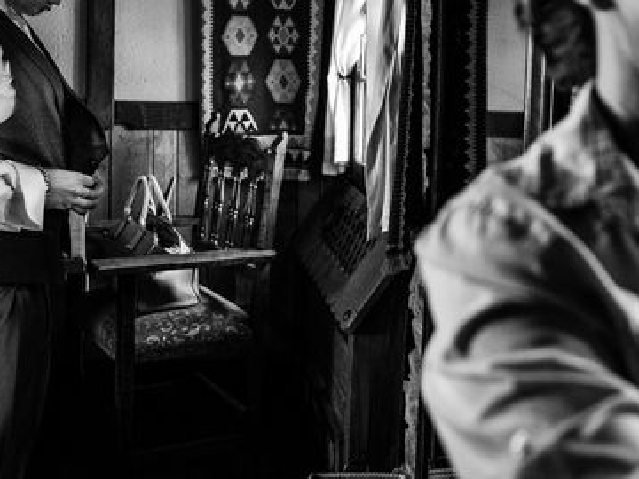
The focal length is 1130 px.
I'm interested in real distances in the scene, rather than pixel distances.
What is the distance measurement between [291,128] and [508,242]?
3792mm

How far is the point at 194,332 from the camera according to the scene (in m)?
3.82

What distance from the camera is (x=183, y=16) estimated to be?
179 inches

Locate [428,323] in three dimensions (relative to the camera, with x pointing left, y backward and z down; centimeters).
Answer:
(-26, -273, 20)

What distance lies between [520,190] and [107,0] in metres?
3.83

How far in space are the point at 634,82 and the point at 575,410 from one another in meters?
0.28

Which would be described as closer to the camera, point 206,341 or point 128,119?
point 206,341

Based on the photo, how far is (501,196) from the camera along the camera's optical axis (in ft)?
2.70

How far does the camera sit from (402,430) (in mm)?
3362

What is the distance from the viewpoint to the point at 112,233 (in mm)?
3747

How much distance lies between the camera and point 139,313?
3856mm

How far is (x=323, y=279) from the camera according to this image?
3.88 meters

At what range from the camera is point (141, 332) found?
378 centimetres

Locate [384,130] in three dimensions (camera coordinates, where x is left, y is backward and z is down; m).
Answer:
(-0.20, -3.40, -0.33)

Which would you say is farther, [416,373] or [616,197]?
[416,373]

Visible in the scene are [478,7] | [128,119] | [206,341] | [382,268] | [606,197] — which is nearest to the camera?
[606,197]

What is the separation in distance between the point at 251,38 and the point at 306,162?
1.78 ft

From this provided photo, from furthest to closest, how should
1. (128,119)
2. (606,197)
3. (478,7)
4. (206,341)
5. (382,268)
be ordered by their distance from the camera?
(128,119) > (206,341) > (382,268) > (478,7) > (606,197)

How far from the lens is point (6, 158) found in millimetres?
2286

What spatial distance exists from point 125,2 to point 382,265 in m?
1.86

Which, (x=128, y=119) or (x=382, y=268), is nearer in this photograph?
(x=382, y=268)

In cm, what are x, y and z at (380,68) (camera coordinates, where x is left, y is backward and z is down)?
(-19, -343, -52)

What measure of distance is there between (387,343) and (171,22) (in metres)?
1.84
